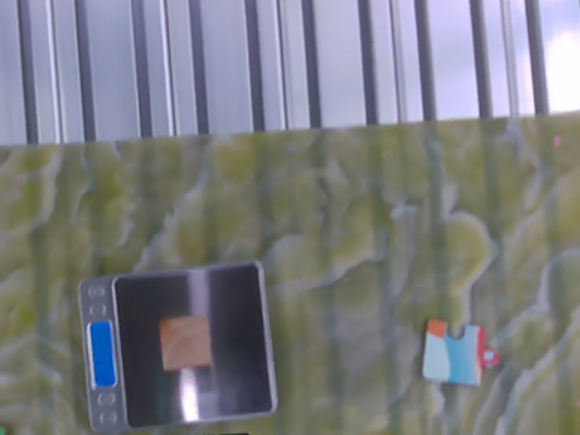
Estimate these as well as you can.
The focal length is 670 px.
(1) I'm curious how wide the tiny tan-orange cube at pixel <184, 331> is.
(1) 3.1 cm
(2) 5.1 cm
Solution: 1
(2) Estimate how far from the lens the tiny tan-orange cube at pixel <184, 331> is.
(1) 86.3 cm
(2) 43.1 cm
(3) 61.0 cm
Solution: 2
